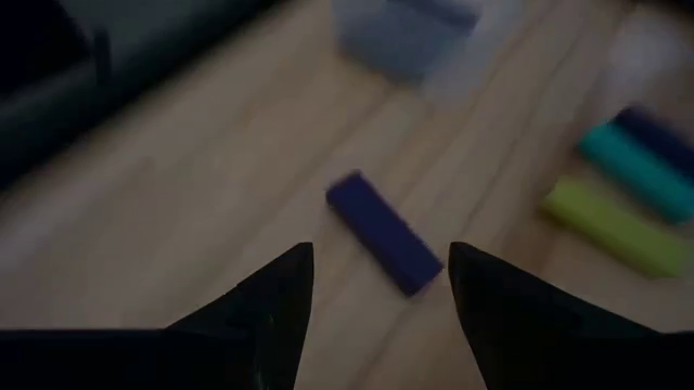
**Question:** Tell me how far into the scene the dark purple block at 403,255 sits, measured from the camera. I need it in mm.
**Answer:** 186 mm

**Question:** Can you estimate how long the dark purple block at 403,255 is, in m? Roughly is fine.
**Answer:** 0.07 m

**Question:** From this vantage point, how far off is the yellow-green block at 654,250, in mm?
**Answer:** 196 mm

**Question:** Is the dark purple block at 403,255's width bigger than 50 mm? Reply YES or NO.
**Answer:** NO

